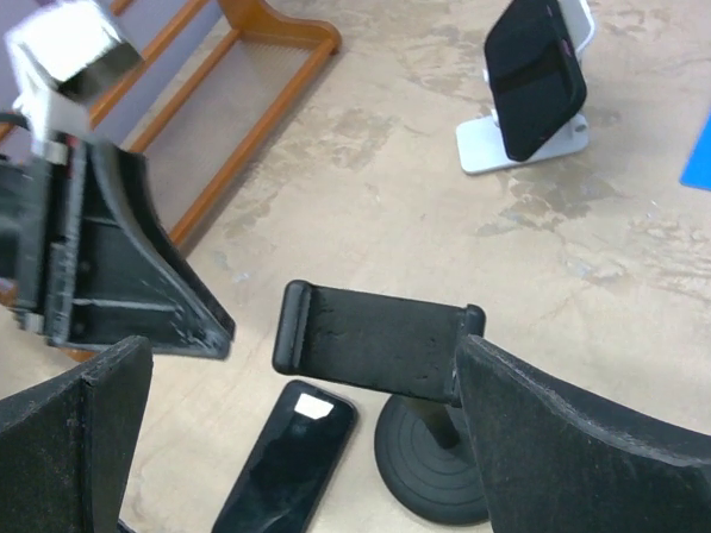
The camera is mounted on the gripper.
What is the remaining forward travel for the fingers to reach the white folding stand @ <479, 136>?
35.0 centimetres.

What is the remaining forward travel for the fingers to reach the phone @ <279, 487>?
5.3 centimetres.

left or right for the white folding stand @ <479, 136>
Right.

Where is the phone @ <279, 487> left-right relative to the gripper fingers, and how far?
Left by 2.2 centimetres.

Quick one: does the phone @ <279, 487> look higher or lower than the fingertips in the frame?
Lower.

